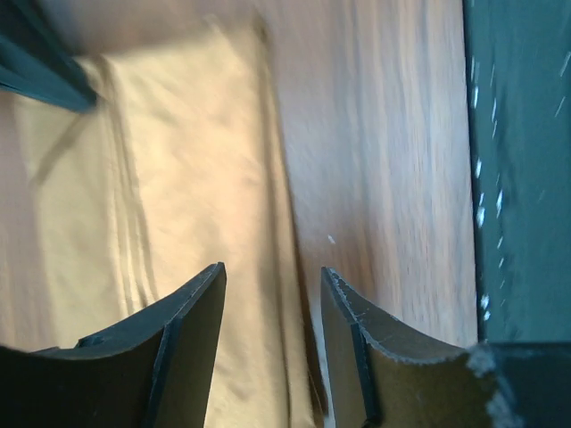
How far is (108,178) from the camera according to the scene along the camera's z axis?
22.5 cm

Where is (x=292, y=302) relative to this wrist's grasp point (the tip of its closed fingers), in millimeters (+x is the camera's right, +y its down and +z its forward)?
(9, 24, 48)

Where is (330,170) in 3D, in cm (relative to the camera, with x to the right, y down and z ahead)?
(2.1, -2.5, 18.8)

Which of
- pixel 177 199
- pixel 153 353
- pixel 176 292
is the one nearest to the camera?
pixel 153 353

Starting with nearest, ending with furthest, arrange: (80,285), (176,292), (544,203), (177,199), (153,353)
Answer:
(153,353) < (176,292) < (544,203) < (177,199) < (80,285)

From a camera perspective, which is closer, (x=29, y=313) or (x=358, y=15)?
(x=358, y=15)

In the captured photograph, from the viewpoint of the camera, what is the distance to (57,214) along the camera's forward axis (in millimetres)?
237

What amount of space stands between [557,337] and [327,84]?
0.551ft

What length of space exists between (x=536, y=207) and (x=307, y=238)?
112mm

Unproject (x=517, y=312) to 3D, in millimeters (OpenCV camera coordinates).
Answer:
(109, 46, 166)

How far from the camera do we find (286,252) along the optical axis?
196 mm

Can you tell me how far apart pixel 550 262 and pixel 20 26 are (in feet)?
0.957

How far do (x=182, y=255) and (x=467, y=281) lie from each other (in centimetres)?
16.0

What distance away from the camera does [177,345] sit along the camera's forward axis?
0.271 ft

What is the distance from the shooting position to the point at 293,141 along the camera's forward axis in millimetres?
193

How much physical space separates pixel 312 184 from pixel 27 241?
21.0 cm

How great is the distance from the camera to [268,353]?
0.659 ft

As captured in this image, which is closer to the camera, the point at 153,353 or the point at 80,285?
the point at 153,353

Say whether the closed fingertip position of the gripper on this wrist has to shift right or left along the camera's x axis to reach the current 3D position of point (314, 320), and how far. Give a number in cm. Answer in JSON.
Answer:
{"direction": "right", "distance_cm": 2.1}

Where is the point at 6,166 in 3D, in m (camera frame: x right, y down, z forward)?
(-0.205, -0.036, 0.247)

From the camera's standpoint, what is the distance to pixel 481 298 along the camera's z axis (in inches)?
6.73

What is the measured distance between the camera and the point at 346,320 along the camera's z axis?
0.088 metres

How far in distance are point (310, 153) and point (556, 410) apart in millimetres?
169

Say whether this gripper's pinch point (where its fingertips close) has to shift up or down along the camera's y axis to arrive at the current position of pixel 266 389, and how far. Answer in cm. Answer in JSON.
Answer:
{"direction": "down", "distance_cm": 7.6}

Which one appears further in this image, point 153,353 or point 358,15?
point 358,15

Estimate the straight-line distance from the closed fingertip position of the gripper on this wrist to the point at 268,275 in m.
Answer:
0.052

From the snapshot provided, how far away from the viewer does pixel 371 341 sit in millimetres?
74
